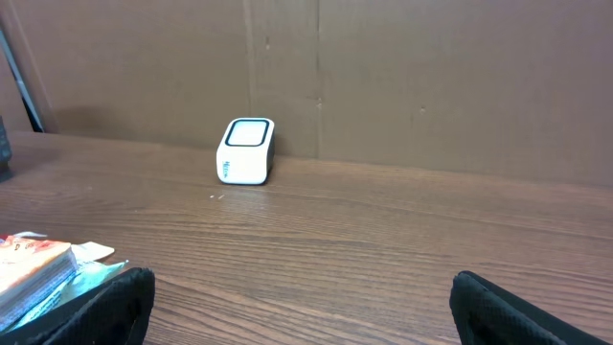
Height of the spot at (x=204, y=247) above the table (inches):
0
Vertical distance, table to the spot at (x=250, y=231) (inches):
0
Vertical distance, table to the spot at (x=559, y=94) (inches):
6
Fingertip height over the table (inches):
7
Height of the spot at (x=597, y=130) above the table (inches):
4
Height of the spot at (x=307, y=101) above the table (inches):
5
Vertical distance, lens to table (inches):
10
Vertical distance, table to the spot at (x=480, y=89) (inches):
6
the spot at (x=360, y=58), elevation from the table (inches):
8
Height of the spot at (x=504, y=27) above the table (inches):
10
